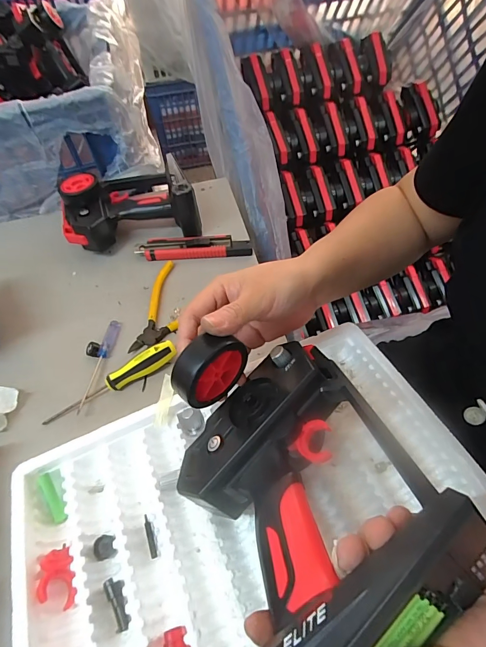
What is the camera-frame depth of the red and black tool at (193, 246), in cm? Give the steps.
Edges: (135, 251), (251, 245)
Physical span parallel to the image plane ≈ 16.6 cm
Span in pixels = √((251 − 135)² + (251 − 245)²) = 116 px
Focal length ≈ 360 px
Distance from the camera = focal length × physical span / span in pixels = 360 × 16.6 / 116 = 51.5 cm
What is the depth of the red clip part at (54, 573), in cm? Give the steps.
Edges: (64, 545), (64, 610)
Physical span parallel to the image plane ≈ 5.0 cm
Span in pixels = 610 − 545 = 65 px
Distance from the camera = focal length × physical span / span in pixels = 360 × 5.0 / 65 = 27.7 cm
